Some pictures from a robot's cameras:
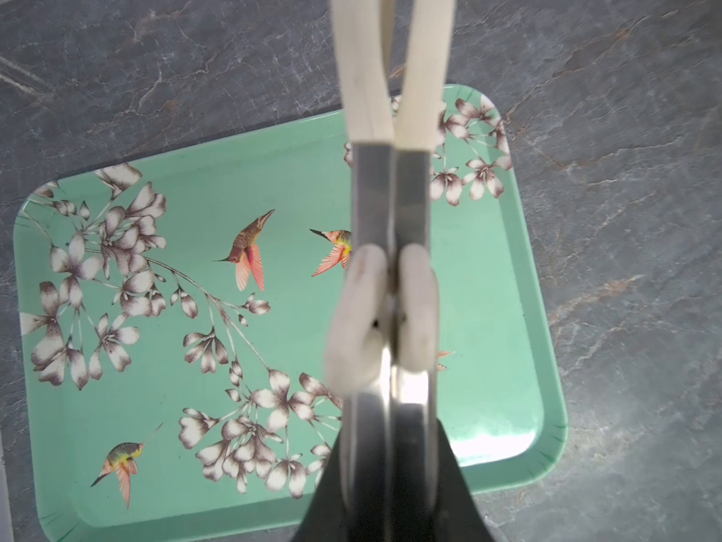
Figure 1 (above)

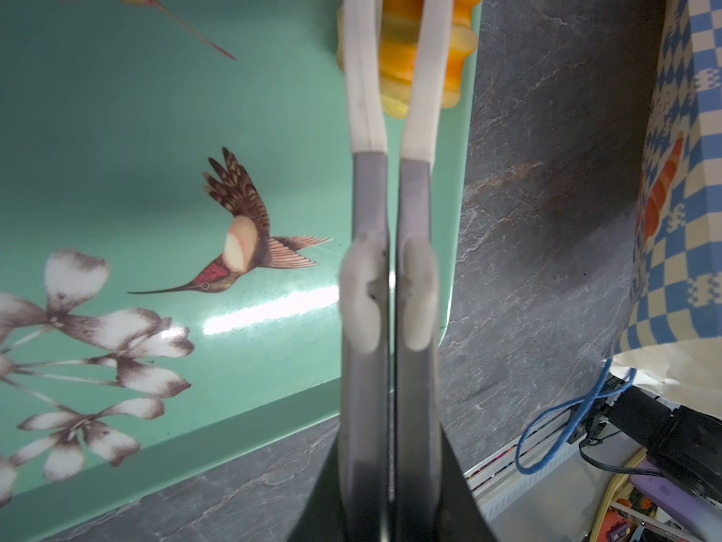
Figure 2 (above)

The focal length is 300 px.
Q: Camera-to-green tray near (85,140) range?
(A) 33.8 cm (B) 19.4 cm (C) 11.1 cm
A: C
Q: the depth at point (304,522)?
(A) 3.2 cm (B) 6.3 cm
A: B
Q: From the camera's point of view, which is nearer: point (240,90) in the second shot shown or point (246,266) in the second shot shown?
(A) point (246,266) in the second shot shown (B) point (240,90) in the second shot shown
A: B
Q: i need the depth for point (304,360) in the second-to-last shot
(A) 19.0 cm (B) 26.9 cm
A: B
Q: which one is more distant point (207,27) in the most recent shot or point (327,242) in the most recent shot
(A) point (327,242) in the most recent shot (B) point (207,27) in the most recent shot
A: A
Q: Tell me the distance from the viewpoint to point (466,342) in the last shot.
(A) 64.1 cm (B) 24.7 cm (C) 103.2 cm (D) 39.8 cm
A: B
